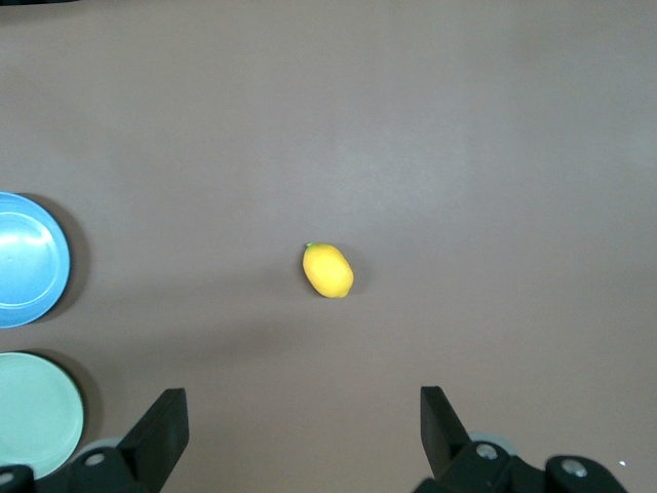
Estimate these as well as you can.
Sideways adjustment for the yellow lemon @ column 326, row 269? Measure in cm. 0.9 right
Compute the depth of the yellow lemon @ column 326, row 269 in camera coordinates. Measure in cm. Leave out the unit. 55.9
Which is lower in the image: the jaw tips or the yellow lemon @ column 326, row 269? the jaw tips
